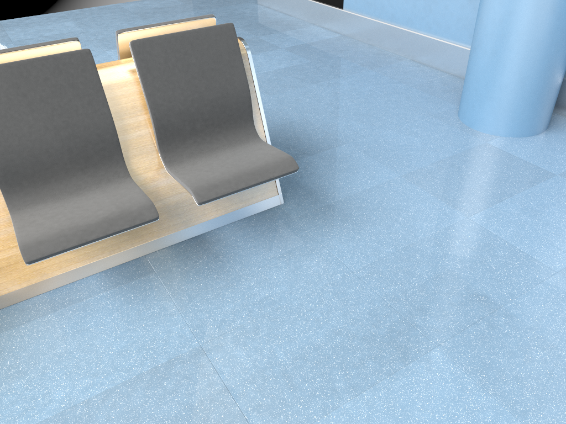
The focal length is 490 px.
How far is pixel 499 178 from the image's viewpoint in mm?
2778

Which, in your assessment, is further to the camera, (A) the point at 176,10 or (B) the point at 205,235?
(A) the point at 176,10

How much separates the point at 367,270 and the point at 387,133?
138 centimetres

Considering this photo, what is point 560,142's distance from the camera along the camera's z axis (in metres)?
3.11

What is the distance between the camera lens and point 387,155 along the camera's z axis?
3024mm

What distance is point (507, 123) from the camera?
10.3 feet

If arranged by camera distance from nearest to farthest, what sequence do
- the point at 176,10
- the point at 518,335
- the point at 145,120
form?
the point at 518,335
the point at 145,120
the point at 176,10

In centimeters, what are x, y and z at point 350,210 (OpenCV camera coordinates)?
(35, -1, 256)

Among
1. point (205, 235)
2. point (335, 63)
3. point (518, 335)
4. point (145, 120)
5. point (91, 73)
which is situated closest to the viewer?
point (518, 335)

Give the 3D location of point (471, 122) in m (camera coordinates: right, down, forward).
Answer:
(1.27, -0.60, 3.29)

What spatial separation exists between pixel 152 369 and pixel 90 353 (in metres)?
0.26

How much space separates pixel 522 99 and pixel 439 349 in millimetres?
1936

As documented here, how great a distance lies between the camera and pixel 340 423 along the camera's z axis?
5.21 feet

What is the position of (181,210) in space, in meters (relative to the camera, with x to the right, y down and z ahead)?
(-0.49, -0.01, 2.35)

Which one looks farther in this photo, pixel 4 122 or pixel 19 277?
pixel 19 277

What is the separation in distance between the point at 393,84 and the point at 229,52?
6.87 feet

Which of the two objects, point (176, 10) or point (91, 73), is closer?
point (91, 73)

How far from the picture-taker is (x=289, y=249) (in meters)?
2.31

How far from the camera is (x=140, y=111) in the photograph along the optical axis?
7.16 feet

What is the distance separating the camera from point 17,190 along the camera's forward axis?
1.96 metres

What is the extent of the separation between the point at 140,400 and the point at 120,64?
1.39 metres

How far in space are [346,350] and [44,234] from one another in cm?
118

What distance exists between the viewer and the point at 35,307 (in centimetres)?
204
